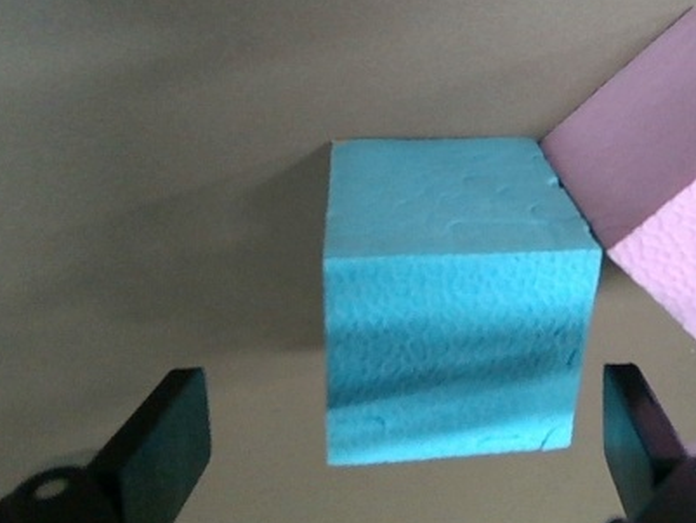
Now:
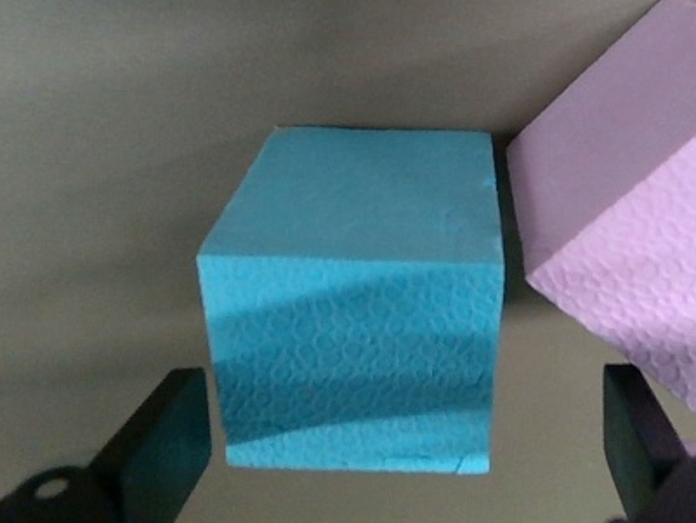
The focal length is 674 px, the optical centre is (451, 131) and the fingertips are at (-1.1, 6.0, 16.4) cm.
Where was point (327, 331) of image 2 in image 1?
[438, 324]
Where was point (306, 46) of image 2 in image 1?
[359, 60]
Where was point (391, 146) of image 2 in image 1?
[451, 153]
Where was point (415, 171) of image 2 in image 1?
[484, 173]
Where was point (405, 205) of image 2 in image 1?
[490, 204]
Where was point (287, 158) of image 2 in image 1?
[360, 169]
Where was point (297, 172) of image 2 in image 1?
[377, 180]
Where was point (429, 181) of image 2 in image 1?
[500, 182]
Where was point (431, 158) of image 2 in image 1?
[493, 162]
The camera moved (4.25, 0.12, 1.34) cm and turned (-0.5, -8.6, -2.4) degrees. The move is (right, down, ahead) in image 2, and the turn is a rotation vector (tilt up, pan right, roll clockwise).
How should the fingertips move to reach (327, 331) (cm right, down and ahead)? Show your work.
Same point in image 1: (438, 324)
Lens distortion: small
Corrected for the turn = (438, 324) rotated by (0.5, 8.6, 2.4) degrees = (532, 320)
Parallax in x = 532 - 327 = 205 px
Pixels from centre = 532 - 451 = 81 px
Depth = (focal length * move right - pixels from centre * move ahead) / parallax = (674 * 4.25 - 81 * 1.34) / 205 = (2864.5 - 108.54) / 205 = 2755.96 / 205 = 13.4 cm
Right of the camera = (x - centre x) * depth / focal length = (327 - 451) * 13.4 / 674 = -2.5 cm
Down from the camera = (y - centre y) * depth / focal length = (331 - 131) * 13.4 / 674 = 4.0 cm
Offset = (right, down, depth) - fingertips = (-2.5, 4.0, 13.4) - (-1.1, 6.0, 16.4) = (-1.4, -2.0, -3.0) cm
Would closing now pinch that exact spot? no
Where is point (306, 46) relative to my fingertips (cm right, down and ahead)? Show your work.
Same point in image 1: (359, 60)
Lens distortion: small
Corrected for the turn = (359, 60) rotated by (0.5, 8.6, 2.4) degrees = (464, 53)
Parallax in x = 464 - 306 = 158 px
Pixels from centre = 464 - 451 = 13 px
Depth = (focal length * move right - pixels from centre * move ahead) / parallax = (674 * 4.25 - 13 * 1.34) / 158 = (2864.5 - 17.42) / 158 = 2847.08 / 158 = 18.0 cm
Right of the camera = (x - centre x) * depth / focal length = (306 - 451) * 18.0 / 674 = -3.9 cm
Down from the camera = (y - centre y) * depth / focal length = (46 - 131) * 18.0 / 674 = -2.3 cm
Offset = (right, down, depth) - fingertips = (-3.9, -2.3, 18.0) - (-1.1, 6.0, 16.4) = (-2.8, -8.3, 1.6) cm
Would closing now pinch that exact spot? no
